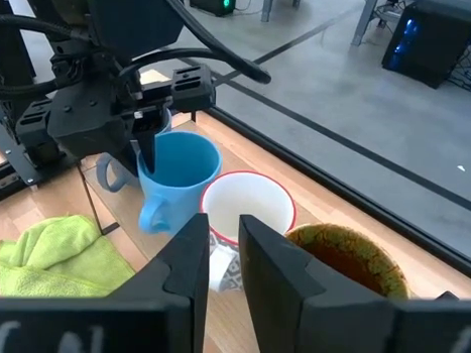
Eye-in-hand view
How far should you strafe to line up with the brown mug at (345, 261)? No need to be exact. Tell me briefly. It comes to 0.11 metres right.
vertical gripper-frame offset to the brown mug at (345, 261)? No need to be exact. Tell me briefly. 0.11 metres down relative to the gripper axis.
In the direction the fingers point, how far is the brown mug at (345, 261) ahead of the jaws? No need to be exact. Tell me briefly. 0.13 metres more.
